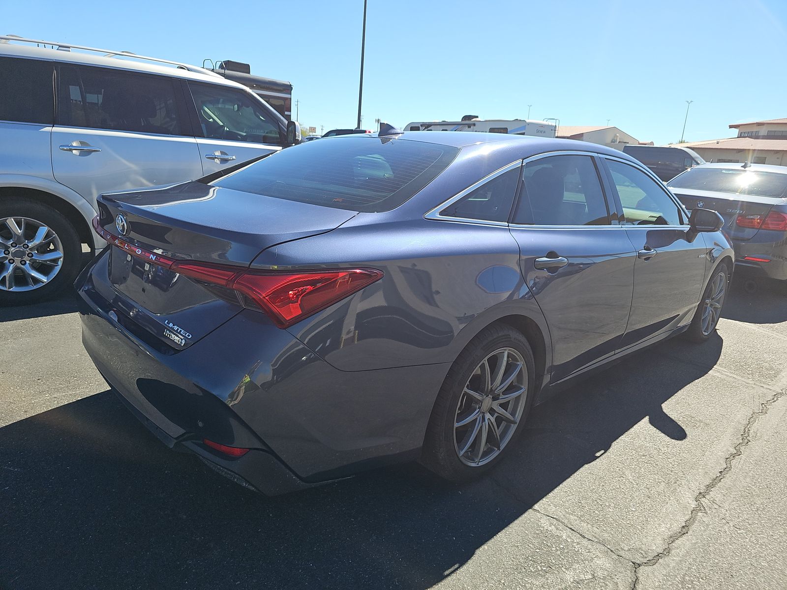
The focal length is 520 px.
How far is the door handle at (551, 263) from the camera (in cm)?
212.4
